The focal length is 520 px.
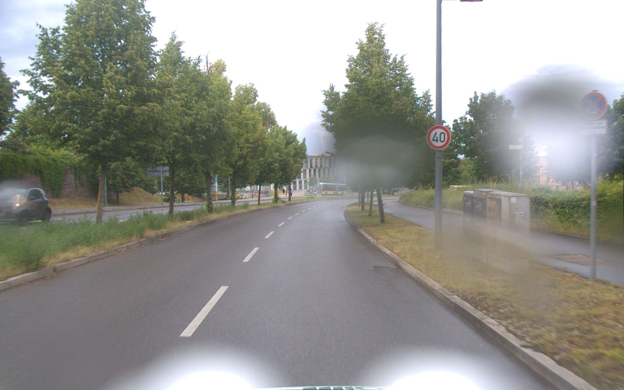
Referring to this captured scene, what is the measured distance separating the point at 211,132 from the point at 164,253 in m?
10.6

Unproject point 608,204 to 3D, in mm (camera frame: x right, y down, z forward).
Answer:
(8048, 327, 14502)

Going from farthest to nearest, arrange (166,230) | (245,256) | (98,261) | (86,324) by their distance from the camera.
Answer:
(166,230) → (245,256) → (98,261) → (86,324)

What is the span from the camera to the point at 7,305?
7079 millimetres

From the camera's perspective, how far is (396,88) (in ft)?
73.5

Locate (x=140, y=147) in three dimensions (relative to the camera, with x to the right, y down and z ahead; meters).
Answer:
(-5.26, -1.26, 15.63)

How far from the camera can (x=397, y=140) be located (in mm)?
20916

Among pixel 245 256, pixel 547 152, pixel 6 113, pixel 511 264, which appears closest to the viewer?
pixel 511 264

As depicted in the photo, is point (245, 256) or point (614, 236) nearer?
point (245, 256)

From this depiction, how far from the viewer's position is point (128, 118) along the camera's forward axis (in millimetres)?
14656

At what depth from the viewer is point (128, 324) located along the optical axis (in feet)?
19.9

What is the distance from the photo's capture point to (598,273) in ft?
29.5

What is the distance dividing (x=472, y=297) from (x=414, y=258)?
4.44 m

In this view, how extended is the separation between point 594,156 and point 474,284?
46.0 metres

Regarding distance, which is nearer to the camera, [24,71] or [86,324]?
[86,324]

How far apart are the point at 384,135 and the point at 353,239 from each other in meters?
5.47

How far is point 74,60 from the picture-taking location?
14.3 meters

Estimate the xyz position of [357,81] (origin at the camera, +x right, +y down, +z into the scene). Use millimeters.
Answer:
(1752, -4515, 22512)

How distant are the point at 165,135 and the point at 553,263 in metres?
11.5

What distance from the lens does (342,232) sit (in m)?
20.5

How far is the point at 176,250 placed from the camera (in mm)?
13545

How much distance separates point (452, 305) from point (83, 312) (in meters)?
4.84

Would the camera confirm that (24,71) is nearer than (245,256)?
No
